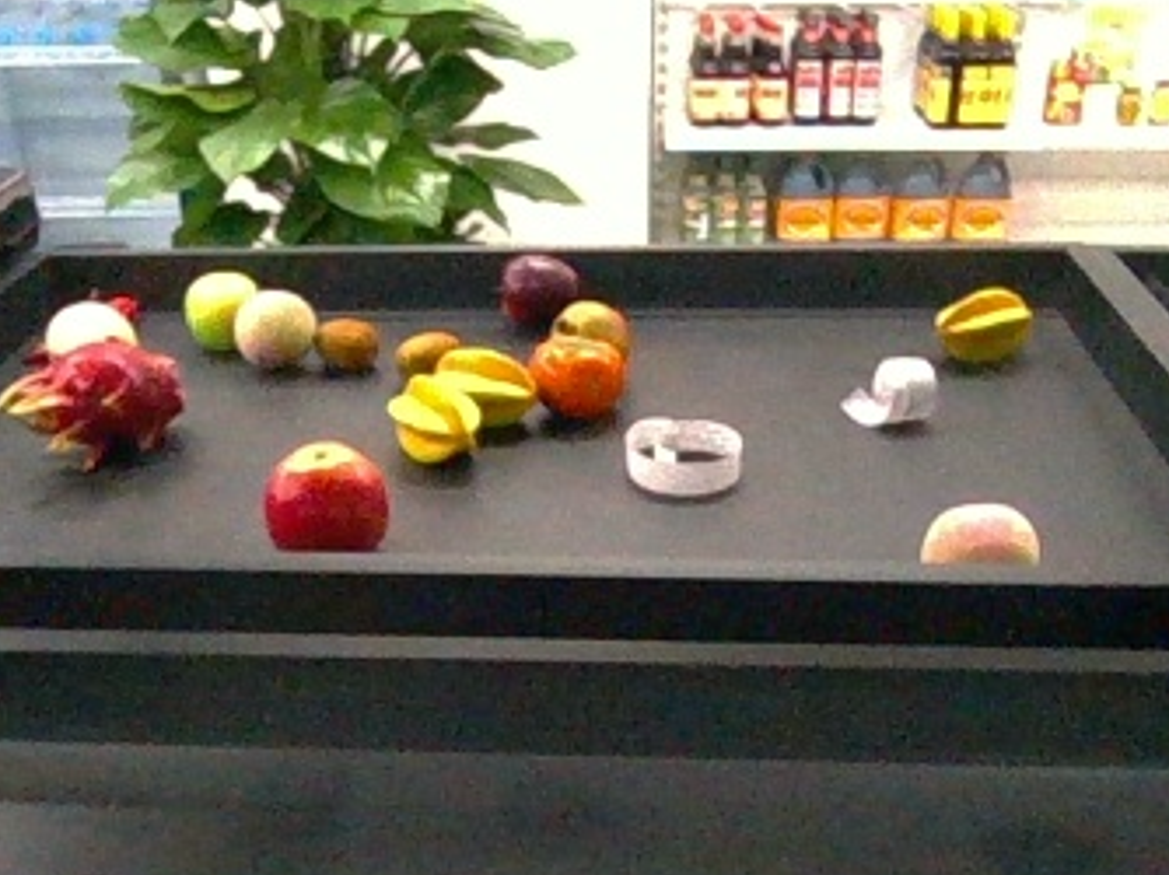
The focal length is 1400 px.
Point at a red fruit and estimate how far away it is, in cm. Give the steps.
Location: (99, 397)
Opposite edges: (34, 426), (180, 377)
Span in pixels = sqrt((180 - 34)^2 + (426 - 377)^2) = 154 px
Real span ≈ 13.2 cm
Distance = focal length * real span / span in pixels = 1400 * 13.2 / 154 = 120.0 cm
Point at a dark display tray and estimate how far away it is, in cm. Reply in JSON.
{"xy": [1062, 428], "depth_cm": 121.3}
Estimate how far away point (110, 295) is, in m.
1.569
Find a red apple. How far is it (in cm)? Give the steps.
Location: (323, 491)
Opposite edges: (264, 497), (386, 497)
Span in pixels = 386 - 264 = 122 px
Real span ≈ 9.1 cm
Distance = focal length * real span / span in pixels = 1400 * 9.1 / 122 = 104.4 cm
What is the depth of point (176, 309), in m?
1.566
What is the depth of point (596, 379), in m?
1.252
